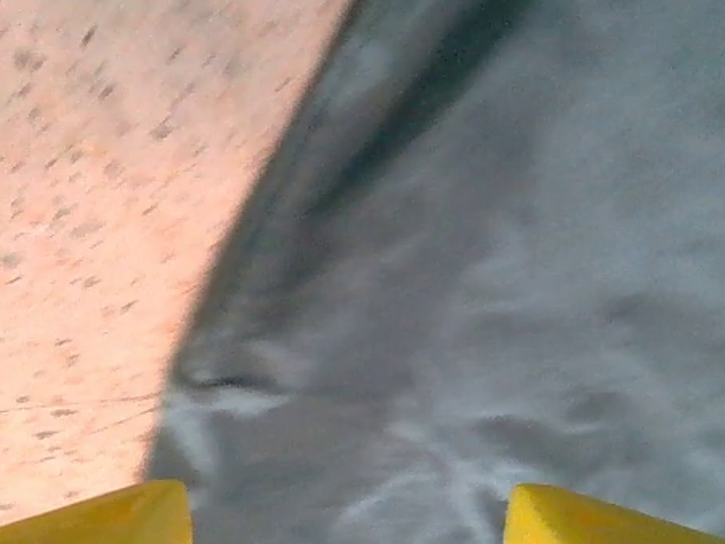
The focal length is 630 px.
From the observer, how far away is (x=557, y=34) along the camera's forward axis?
0.226 m

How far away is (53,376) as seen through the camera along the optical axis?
17.4cm

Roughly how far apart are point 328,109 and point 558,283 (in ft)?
0.484

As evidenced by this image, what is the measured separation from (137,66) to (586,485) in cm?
34.0

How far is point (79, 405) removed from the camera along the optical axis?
0.597 ft

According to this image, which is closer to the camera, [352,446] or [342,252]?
[342,252]

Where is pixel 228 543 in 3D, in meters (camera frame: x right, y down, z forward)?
(-0.052, 0.105, 0.237)

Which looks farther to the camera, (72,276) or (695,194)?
(695,194)

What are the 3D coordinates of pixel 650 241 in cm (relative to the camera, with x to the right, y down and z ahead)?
(14.1, -1.5, 31.0)

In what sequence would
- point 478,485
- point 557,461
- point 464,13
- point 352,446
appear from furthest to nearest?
point 557,461
point 478,485
point 352,446
point 464,13

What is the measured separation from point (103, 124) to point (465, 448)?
217 millimetres

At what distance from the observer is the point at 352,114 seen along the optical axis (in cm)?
19.4

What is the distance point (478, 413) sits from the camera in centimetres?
29.0

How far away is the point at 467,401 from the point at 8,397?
0.611 ft

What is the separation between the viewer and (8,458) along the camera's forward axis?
0.578 feet

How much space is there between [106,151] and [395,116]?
9.0 cm

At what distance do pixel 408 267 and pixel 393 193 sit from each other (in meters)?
0.031

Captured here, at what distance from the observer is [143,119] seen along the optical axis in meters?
0.161

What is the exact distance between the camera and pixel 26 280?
0.526ft

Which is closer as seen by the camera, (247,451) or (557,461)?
(247,451)

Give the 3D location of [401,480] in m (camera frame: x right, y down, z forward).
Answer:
(0.018, 0.094, 0.280)

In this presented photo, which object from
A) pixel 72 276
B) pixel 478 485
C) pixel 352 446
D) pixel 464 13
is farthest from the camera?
pixel 478 485

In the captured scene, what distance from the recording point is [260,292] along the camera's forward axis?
7.92 inches
